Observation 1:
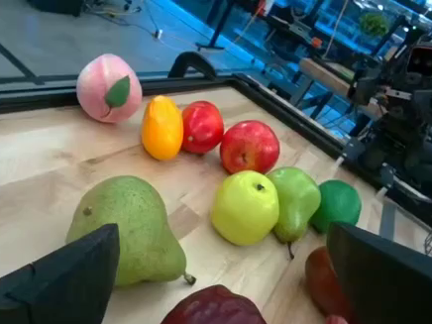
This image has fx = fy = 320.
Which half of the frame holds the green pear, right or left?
Right
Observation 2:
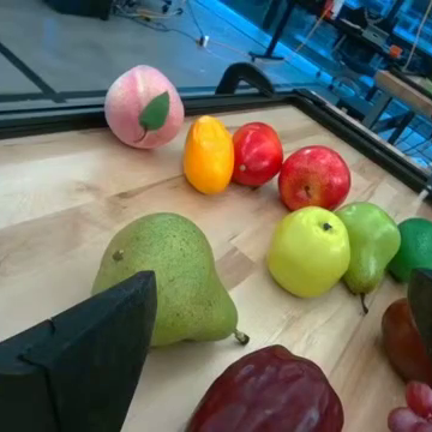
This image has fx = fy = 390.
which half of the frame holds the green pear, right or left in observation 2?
Right
